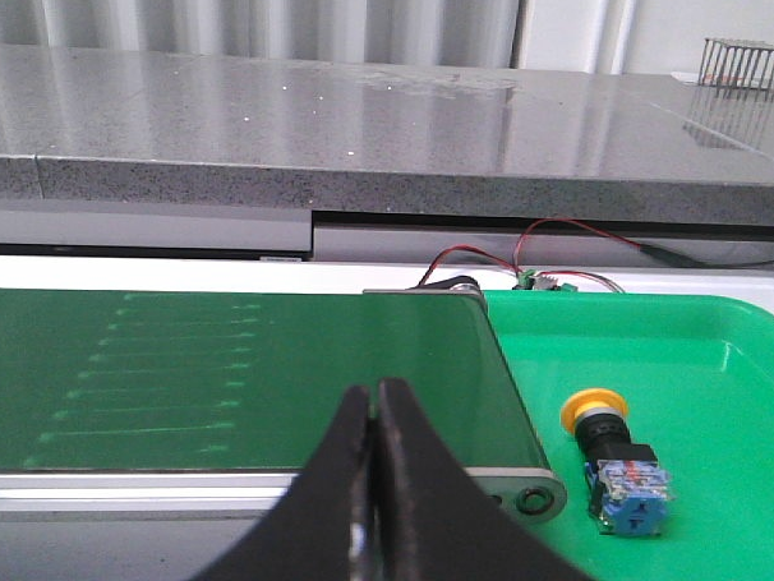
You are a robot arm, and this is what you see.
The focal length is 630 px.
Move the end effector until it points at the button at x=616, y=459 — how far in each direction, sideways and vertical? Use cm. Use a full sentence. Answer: 12.3 centimeters to the right and 14.1 centimeters down should do it.
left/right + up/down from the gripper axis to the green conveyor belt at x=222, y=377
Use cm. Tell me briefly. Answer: You'd move 7.8 centimeters to the left and 9.5 centimeters down.
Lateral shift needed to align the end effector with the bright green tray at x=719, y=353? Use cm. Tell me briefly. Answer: 25.5 centimeters to the right.
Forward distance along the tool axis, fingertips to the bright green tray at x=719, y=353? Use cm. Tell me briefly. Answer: Looks like 32.3 centimeters.
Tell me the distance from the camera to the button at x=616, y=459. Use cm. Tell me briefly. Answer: The camera is 32.8 centimeters from the button at x=616, y=459.
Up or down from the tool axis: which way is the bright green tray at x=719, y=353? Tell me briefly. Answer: The gripper should go down.
